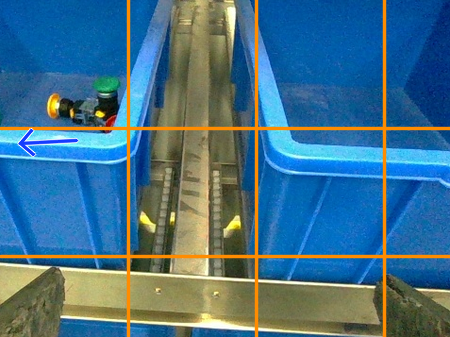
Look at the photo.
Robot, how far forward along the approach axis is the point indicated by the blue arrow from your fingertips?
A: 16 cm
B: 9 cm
A
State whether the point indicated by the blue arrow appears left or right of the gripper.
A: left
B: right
A
